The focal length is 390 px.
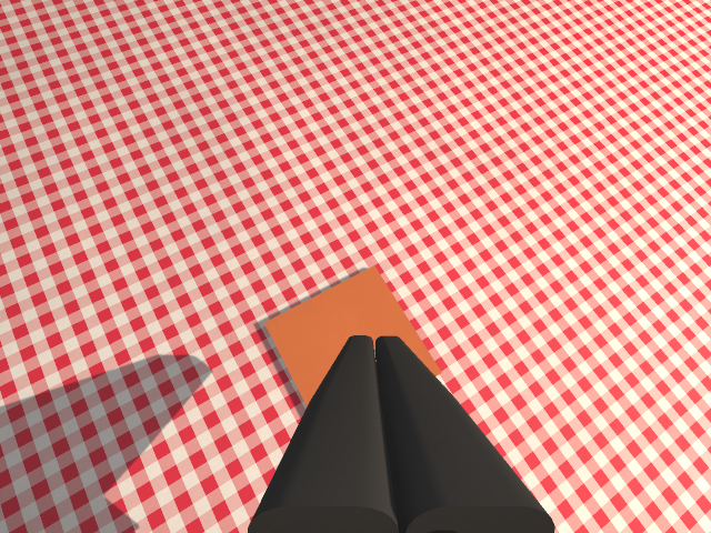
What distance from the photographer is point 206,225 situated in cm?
15.7

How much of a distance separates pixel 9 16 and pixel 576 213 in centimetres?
27.9

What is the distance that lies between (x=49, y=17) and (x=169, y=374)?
185mm

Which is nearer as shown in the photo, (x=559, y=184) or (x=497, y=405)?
(x=497, y=405)

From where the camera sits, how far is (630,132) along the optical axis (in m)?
0.194

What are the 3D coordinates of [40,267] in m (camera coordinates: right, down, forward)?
(-0.116, 0.000, 0.145)

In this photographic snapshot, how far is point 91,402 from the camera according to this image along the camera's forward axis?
13.0 centimetres

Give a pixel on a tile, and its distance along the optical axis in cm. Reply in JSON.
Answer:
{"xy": [336, 320], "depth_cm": 14.4}

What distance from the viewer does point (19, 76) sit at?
17.5cm

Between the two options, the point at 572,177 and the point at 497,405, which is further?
the point at 572,177

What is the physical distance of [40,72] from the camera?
17.7 cm

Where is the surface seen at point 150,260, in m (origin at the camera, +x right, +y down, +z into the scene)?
(-0.078, -0.002, 0.150)

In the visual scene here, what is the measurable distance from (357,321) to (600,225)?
11.7cm

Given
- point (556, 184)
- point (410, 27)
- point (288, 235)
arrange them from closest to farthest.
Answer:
point (288, 235), point (556, 184), point (410, 27)

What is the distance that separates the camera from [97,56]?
18.3 cm

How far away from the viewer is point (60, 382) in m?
0.132

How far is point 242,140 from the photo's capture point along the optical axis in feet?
0.567

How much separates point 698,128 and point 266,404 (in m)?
0.244
